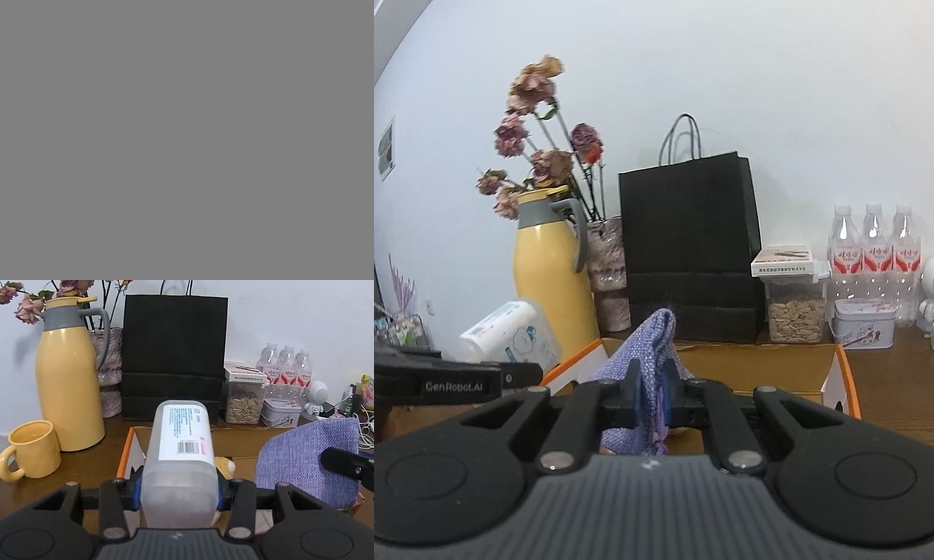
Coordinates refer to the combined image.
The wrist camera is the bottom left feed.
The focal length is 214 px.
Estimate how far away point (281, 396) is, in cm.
60.3
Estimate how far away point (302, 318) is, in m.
0.55
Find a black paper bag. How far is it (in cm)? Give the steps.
Location: (174, 356)
Endpoints: (121, 356), (223, 361)
Span in pixels = √((223 − 121)² + (361 − 356)²) = 102 px
True span ≈ 25.0 cm
Distance from the camera = focal length × true span ÷ span in pixels = 214 × 25.0 ÷ 102 = 52.5 cm
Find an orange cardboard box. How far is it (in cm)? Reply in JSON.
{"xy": [126, 457], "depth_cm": 28.7}
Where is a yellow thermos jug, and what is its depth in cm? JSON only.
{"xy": [68, 388], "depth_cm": 36.1}
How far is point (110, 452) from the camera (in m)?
0.42
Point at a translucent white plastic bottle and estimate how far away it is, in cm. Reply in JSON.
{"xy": [181, 442], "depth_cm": 11.9}
